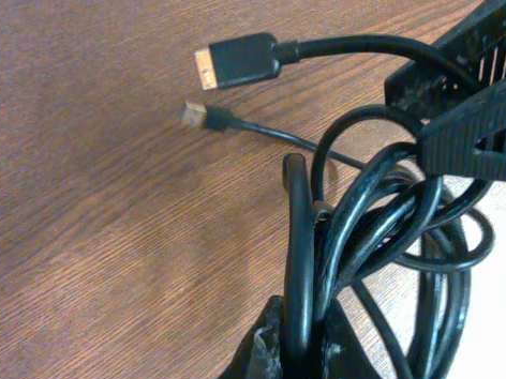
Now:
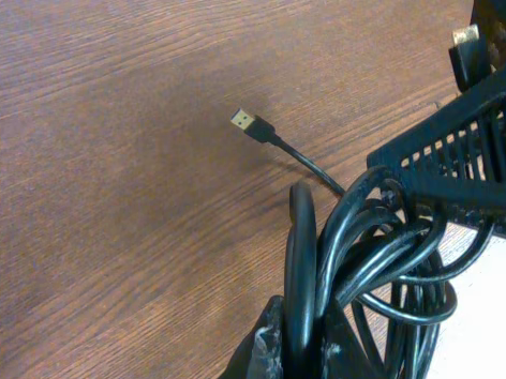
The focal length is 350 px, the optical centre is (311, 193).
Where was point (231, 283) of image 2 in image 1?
[194, 208]
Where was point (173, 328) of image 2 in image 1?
[133, 252]
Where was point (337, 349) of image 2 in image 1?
on the gripper
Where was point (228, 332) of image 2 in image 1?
[193, 257]
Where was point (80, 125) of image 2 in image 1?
[14, 32]
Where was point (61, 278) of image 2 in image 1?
[4, 201]
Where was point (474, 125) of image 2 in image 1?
moved
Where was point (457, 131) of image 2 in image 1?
moved
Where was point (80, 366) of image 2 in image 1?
[33, 290]
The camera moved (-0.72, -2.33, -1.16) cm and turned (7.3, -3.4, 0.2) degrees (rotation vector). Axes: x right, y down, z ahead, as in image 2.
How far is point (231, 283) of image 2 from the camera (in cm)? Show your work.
Same point in image 1: (194, 208)
Lens distortion: small
With the camera's turn undone = (194, 208) rotated by (-7.3, 3.4, -0.2) degrees = (215, 253)
Shift in y = 253 - 283 = -30 px
Pixels from centre = 253 - 193 = 60 px
Depth = (focal length × move down - pixels from centre × move ahead) / shift = (350 × (-2.33) - 60 × (-1.16)) / (-30) = (-815.5 - (-69.6)) / (-30) = -745.9 / (-30) = 24.9 cm
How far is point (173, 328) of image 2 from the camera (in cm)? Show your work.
Same point in image 1: (133, 252)
Lens distortion: small
With the camera's turn undone = (133, 252) rotated by (-7.3, 3.4, -0.2) degrees = (154, 297)
Shift in y = 297 - 328 = -31 px
Pixels from centre = 297 - 193 = 104 px
Depth = (focal length × move down - pixels from centre × move ahead) / shift = (350 × (-2.33) - 104 × (-1.16)) / (-31) = (-815.5 - (-120.64)) / (-31) = -694.86 / (-31) = 22.4 cm
